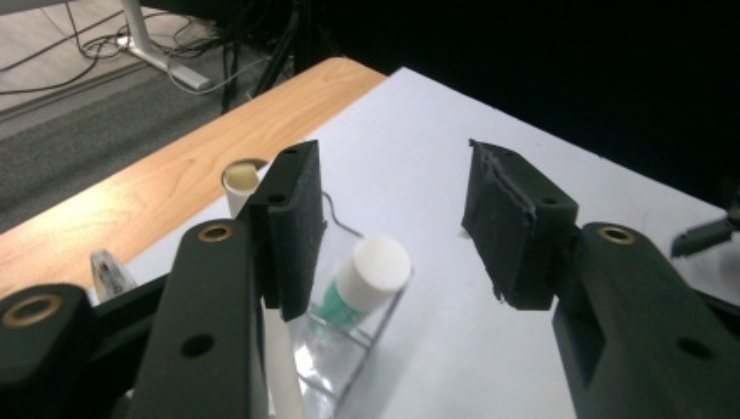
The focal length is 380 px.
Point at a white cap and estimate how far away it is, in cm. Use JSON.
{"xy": [374, 274], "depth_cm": 16.8}
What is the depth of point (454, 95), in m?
0.458
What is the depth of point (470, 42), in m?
1.074
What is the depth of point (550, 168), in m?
0.385
